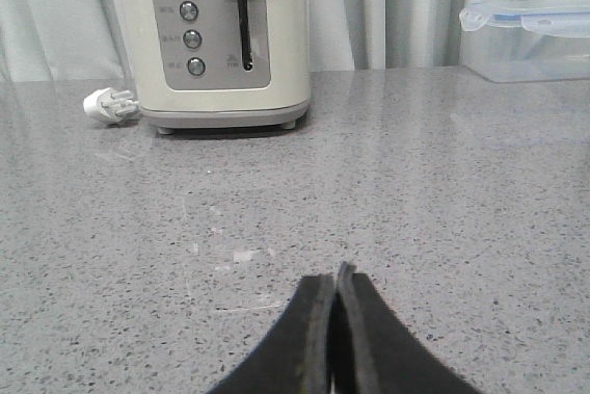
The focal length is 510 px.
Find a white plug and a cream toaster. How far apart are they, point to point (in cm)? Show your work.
White plug: pixel (109, 104), depth ≈ 45.4 cm
Cream toaster: pixel (218, 35), depth ≈ 39.1 cm
Gap in the image plane ≈ 11.8 cm
Depth gap = 45.4 - 39.1 = 6.3 cm
Distance = √(gap in the image plane² + depth gap²) = √(11.8² + 6.3²) = 13.4 cm
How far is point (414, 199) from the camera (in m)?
0.331
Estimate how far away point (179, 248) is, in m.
0.281
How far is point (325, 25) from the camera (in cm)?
64.6
